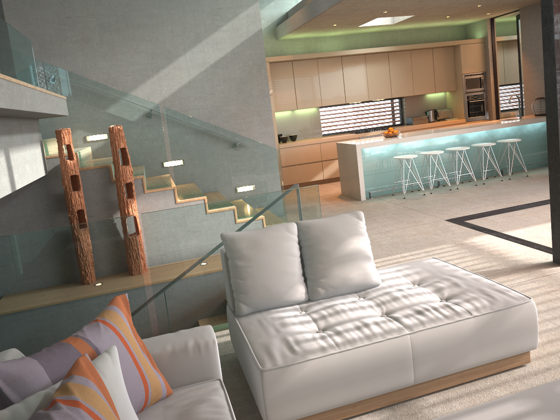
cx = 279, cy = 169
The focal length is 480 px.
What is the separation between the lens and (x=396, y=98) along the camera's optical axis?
1072 centimetres

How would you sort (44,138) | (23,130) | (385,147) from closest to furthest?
1. (23,130)
2. (44,138)
3. (385,147)

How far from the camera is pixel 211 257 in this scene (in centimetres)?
355

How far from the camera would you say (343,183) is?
8270 mm

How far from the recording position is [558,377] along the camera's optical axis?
2.59 metres

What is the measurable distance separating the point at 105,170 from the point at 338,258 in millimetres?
3202

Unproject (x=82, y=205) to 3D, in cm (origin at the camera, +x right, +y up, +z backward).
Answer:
(-205, -38, -502)

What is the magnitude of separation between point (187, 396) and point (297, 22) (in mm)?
7278

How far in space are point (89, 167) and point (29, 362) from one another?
376cm

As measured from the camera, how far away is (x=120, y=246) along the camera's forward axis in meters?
3.37

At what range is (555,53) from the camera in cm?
387

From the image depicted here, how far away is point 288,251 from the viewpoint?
297 centimetres

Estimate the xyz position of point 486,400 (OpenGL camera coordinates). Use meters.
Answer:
(1.06, -1.18, -2.47)

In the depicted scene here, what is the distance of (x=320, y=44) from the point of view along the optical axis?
1001 centimetres

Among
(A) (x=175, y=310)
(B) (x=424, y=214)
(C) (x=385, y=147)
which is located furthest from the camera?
(C) (x=385, y=147)

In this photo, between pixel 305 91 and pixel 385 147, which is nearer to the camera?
pixel 385 147

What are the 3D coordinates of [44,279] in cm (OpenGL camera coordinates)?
(-159, -74, -325)

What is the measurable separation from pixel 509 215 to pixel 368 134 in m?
4.21

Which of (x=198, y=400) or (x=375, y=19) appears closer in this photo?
(x=198, y=400)

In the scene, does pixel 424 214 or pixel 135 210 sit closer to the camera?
pixel 135 210

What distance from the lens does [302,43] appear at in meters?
9.90

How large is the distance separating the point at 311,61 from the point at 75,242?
712 centimetres

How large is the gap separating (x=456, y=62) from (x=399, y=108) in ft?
4.96
